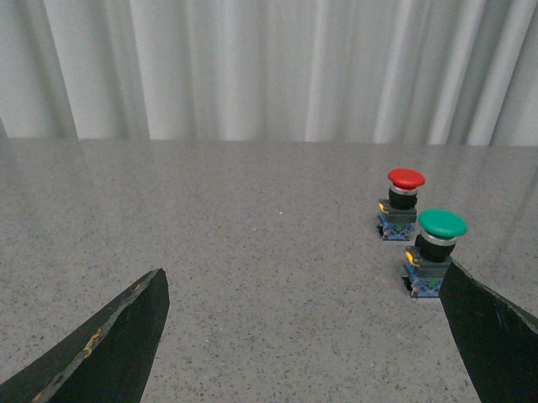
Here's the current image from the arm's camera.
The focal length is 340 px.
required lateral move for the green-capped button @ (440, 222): right
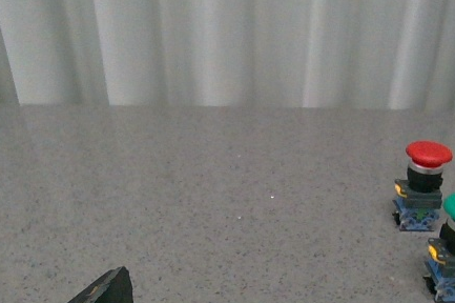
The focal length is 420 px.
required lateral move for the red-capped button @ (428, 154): right
